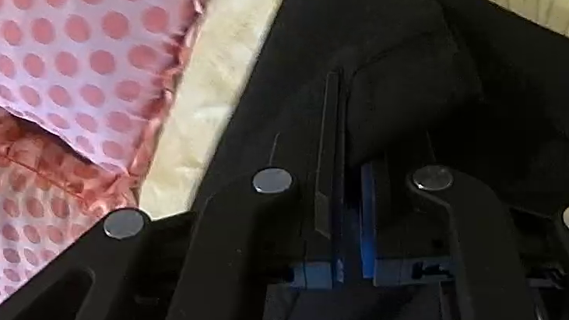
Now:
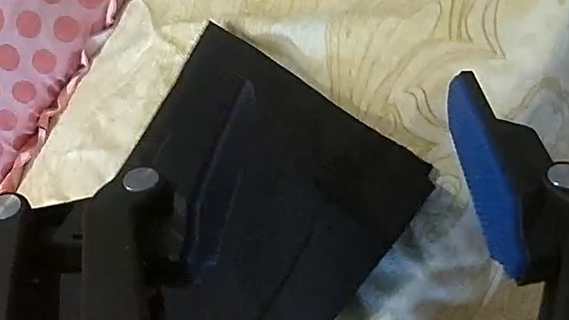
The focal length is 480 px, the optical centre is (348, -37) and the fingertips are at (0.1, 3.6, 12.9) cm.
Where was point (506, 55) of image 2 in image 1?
out of view
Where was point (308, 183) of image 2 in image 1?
[485, 130]
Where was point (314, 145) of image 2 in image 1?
[486, 74]
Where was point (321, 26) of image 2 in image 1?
out of view
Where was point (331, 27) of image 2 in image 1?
out of view
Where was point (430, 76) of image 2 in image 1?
out of view
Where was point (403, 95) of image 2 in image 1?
out of view
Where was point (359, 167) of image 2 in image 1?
[554, 98]
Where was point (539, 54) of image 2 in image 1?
out of view
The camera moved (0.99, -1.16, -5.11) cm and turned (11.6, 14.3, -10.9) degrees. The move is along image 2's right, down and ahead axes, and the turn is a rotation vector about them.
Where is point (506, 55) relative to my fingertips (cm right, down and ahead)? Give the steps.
In image 1: out of view, so can't triangulate
Estimated depth ≈ 14.1 cm
Right of the camera ≈ 4.9 cm
Down from the camera ≈ 2.8 cm
From the fingertips = (right, down, depth) - fingertips = (4.9, 2.8, 14.1) - (0.1, 3.6, 12.9) = (4.8, -0.8, 1.2) cm
Would the fingertips close on that exact spot? maybe
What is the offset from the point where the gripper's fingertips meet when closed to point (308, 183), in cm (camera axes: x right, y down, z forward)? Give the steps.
In image 1: (485, 130)
Lens distortion: too large to triangulate
Estimated depth ≈ 14.8 cm
Right of the camera ≈ -1.3 cm
Down from the camera ≈ 7.3 cm
From the fingertips = (right, down, depth) - fingertips = (-1.3, 7.3, 14.8) - (0.1, 3.6, 12.9) = (-1.4, 3.7, 1.9) cm
Would the fingertips close on that exact spot? no
